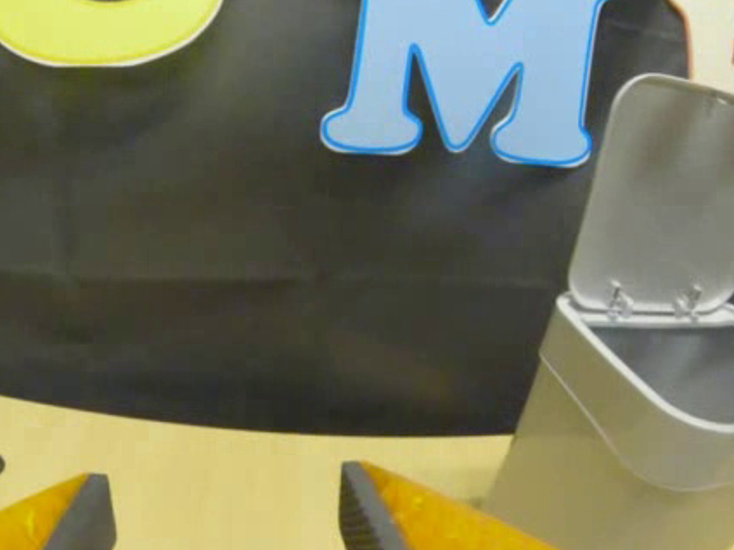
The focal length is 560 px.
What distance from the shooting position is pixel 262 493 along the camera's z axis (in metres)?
0.547

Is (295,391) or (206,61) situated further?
(295,391)

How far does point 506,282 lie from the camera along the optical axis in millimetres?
744

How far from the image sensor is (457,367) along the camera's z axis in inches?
30.20

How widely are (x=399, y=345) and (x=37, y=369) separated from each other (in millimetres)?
481

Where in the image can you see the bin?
(677, 428)

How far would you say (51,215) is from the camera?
1.867 feet

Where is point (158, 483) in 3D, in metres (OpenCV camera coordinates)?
(-0.209, 0.261, 0.528)

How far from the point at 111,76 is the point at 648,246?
0.588 meters

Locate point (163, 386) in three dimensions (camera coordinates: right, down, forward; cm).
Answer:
(-25.6, 17.0, 67.1)

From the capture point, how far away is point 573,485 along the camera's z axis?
35.2cm

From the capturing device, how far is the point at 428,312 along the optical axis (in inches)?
28.62

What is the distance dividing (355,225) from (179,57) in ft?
1.008

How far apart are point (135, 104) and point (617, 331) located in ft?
1.847

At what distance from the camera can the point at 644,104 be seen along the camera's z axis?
1.243 ft

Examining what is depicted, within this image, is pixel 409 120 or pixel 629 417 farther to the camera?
pixel 409 120

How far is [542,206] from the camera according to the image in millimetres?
725

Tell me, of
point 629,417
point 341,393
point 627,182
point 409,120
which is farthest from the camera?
point 341,393
